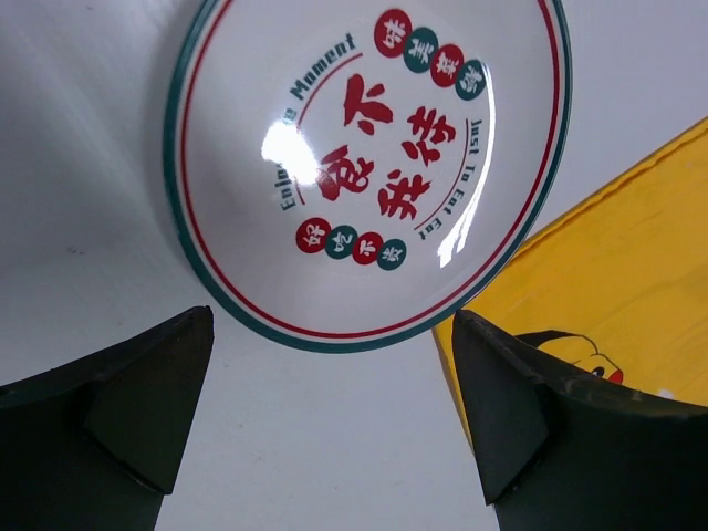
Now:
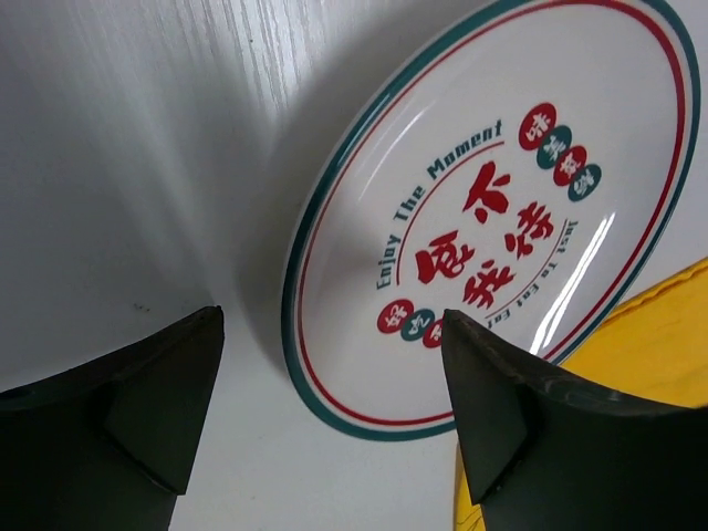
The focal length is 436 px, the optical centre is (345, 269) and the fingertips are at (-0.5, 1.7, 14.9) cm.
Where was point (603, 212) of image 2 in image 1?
[504, 107]
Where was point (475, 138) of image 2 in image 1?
[329, 55]
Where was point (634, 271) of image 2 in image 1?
[554, 161]
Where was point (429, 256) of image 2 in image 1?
[326, 173]
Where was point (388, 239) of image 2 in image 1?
[276, 162]
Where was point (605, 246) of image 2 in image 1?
[519, 140]
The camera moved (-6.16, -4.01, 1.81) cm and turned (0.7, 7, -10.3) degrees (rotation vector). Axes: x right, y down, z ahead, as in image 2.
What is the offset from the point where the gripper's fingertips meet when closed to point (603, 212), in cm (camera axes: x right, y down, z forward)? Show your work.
Same point in image 1: (504, 107)
Lens distortion: small
Without the rotation = (504, 107) rotated by (-0.7, -7, 10.3) degrees = (470, 144)
Shift in x = 470 - 603 = -133 px
Pixels from centre = 470 - 345 = 125 px
Depth = (focal length * move right - pixels from centre * move ahead) / shift = (436 * (-6.16) - 125 * 1.81) / (-133) = (-2685.76 - 226.25) / (-133) = -2912.01 / (-133) = 21.9 cm
Right of the camera: about 13.1 cm
Down from the camera: about -2.9 cm
Offset = (right, down, depth) - fingertips = (13.1, -2.9, 21.9) - (-0.5, 1.7, 14.9) = (13.6, -4.6, 7.0) cm
If I closed now, would that point be between the fingertips? no
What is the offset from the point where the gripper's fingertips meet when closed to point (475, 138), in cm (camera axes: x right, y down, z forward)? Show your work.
Same point in image 1: (329, 55)
Lens distortion: small
Without the rotation = (329, 55) rotated by (-0.7, -7, 10.3) degrees = (314, 56)
Shift in x = 314 - 475 = -161 px
Pixels from centre = 314 - 345 = -31 px
Depth = (focal length * move right - pixels from centre * move ahead) / shift = (436 * (-6.16) - (-31) * 1.81) / (-161) = (-2685.76 - (-56.11)) / (-161) = -2629.65 / (-161) = 16.3 cm
Right of the camera = (x - centre x) * depth / focal length = (475 - 345) * 16.3 / 436 = 4.9 cm
Down from the camera = (y - centre y) * depth / focal length = (138 - 269) * 16.3 / 436 = -4.9 cm
Offset = (right, down, depth) - fingertips = (4.9, -4.9, 16.3) - (-0.5, 1.7, 14.9) = (5.4, -6.6, 1.4) cm
If I closed now, would that point be between the fingertips? no
